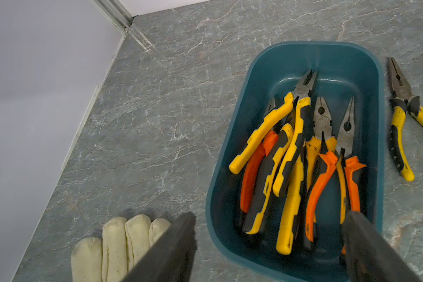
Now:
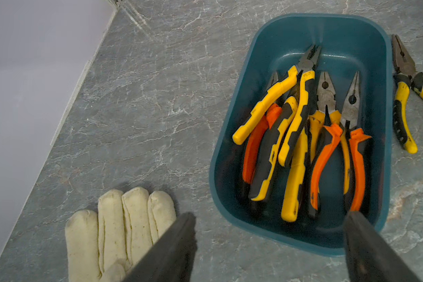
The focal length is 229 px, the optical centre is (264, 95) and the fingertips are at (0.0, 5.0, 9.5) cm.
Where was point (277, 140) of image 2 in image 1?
[272, 170]
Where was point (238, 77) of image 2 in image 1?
[237, 102]
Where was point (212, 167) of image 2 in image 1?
[209, 196]
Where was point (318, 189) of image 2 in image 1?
[315, 218]
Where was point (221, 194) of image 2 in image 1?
[218, 225]
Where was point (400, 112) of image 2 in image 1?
[396, 137]
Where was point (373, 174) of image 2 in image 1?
[368, 204]
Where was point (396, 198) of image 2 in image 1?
[394, 228]
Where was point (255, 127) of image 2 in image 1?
[252, 155]
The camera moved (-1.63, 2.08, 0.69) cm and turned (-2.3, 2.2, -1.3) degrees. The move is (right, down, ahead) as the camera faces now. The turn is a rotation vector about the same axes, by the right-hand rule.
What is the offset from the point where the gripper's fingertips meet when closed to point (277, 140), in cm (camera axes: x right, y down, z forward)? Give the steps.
Match in image 1: (272, 170)
Lens distortion: small, but non-square pixels can throw off triangulation
Depth by eye ≈ 24.1 cm
Right of the camera ≈ 1.3 cm
Down from the camera ≈ 4.4 cm
From the fingertips = (right, down, depth) - fingertips = (1.3, 4.4, 24.1) - (0.0, 5.0, 9.5) = (1.3, -0.6, 14.6) cm
Would the fingertips close on that exact spot? no
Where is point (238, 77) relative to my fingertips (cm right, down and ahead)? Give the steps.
Match in image 1: (237, 102)
Lens distortion: small, but non-square pixels can throw off triangulation
Depth by eye ≈ 27.8 cm
Right of the camera = (x - centre x) · depth / focal length = (238 - 264) · 27.8 / 229 = -3.2 cm
Down from the camera = (y - centre y) · depth / focal length = (77 - 95) · 27.8 / 229 = -2.2 cm
From the fingertips = (right, down, depth) - fingertips = (-3.2, -2.2, 27.8) - (0.0, 5.0, 9.5) = (-3.2, -7.2, 18.3) cm
Would the fingertips close on that exact spot? no
